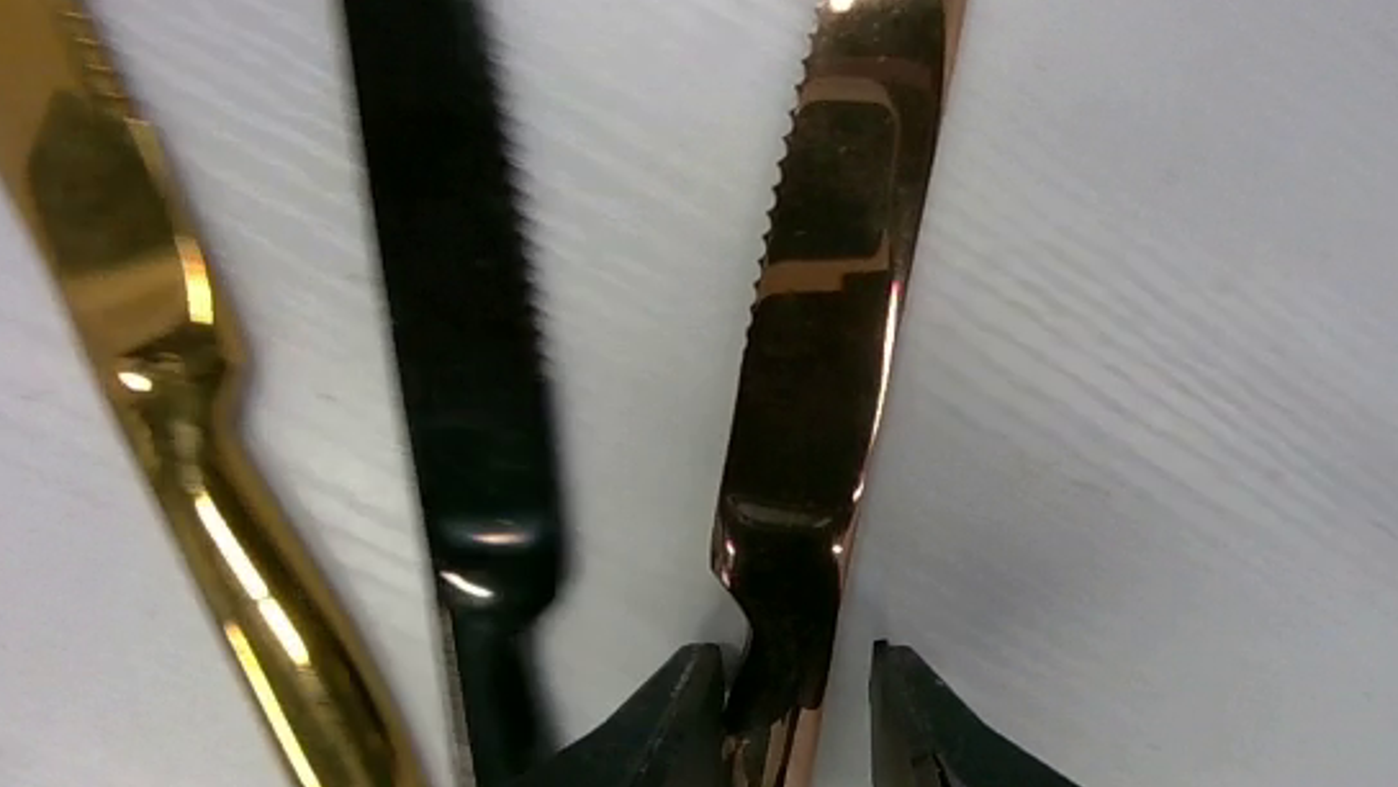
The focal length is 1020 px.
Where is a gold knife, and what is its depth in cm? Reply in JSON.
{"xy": [78, 160], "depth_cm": 11.9}
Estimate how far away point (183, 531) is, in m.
0.134
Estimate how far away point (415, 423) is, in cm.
13.2
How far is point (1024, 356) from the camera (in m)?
0.134
